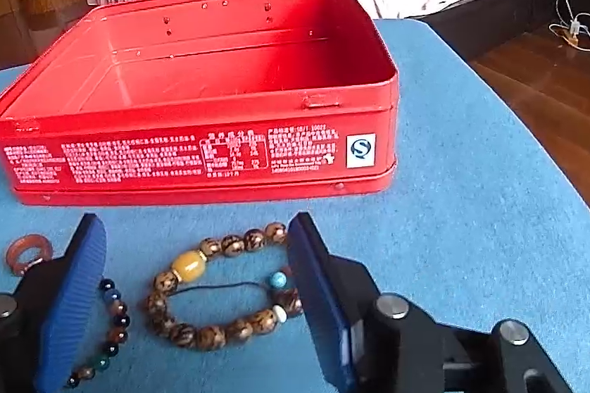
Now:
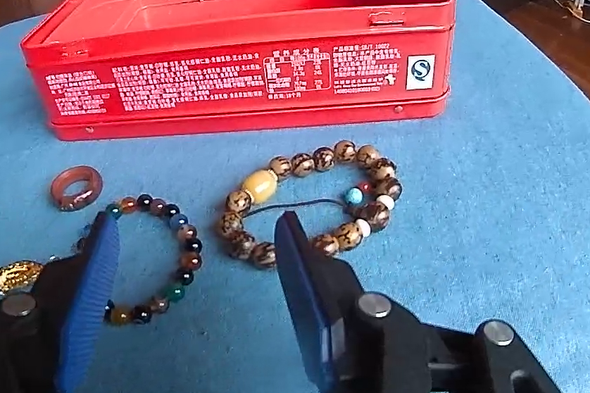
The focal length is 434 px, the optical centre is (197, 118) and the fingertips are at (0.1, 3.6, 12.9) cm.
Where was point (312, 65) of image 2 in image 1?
[248, 147]
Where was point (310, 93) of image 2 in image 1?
[247, 172]
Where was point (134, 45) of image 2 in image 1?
[80, 125]
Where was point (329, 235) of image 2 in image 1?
[243, 321]
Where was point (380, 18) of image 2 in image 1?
[314, 101]
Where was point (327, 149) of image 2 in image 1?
[257, 231]
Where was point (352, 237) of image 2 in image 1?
[265, 324]
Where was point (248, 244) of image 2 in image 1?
[167, 324]
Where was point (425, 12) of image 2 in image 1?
[363, 93]
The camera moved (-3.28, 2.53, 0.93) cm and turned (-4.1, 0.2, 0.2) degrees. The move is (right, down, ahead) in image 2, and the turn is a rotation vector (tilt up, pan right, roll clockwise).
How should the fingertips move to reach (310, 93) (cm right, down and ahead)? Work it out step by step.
In image 1: (247, 172)
Lens distortion: small
Corrected for the turn = (247, 172) rotated by (4.1, -0.2, -0.2) degrees = (245, 141)
Parallax in x = 245 - 310 = -65 px
Pixels from centre = 245 - 197 = 48 px
Depth = (focal length * move right - pixels from centre * move ahead) / parallax = (434 * (-3.28) - 48 * 0.93) / (-65) = (-1423.52 - 44.64) / (-65) = -1468.16 / (-65) = 22.6 cm
Right of the camera: about 6.0 cm
Down from the camera: about -1.4 cm
Offset = (right, down, depth) - fingertips = (6.0, -1.4, 22.6) - (0.1, 3.6, 12.9) = (5.9, -5.0, 9.7) cm
Would the fingertips close on that exact spot? no
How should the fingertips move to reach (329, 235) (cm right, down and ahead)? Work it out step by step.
In image 1: (243, 321)
Lens distortion: large, but it mostly cancels out here
Corrected for the turn = (243, 321) rotated by (4.1, -0.2, -0.2) degrees = (241, 284)
Parallax in x = 241 - 329 = -88 px
Pixels from centre = 241 - 197 = 44 px
Depth = (focal length * move right - pixels from centre * move ahead) / parallax = (434 * (-3.28) - 44 * 0.93) / (-88) = (-1423.52 - 40.92) / (-88) = -1464.44 / (-88) = 16.6 cm
Right of the camera: about 5.4 cm
Down from the camera: about 4.7 cm
Offset = (right, down, depth) - fingertips = (5.4, 4.7, 16.6) - (0.1, 3.6, 12.9) = (5.3, 1.1, 3.7) cm
Would the fingertips close on that exact spot? no
